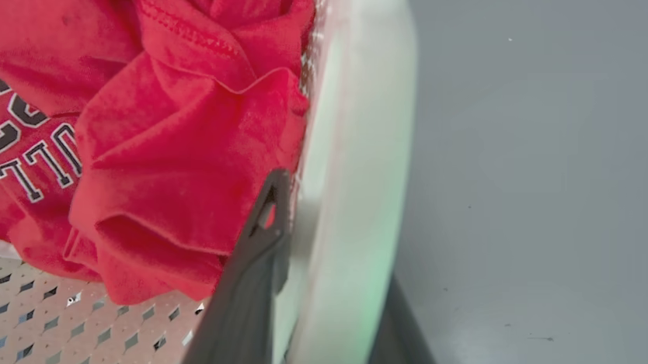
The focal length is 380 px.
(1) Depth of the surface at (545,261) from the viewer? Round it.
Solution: roughly 41cm
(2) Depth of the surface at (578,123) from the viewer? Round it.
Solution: roughly 50cm
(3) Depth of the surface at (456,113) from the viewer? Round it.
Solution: roughly 49cm
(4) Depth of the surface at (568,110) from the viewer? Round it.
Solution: roughly 49cm
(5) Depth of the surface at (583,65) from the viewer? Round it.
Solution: roughly 48cm
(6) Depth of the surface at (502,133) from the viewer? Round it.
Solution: roughly 51cm
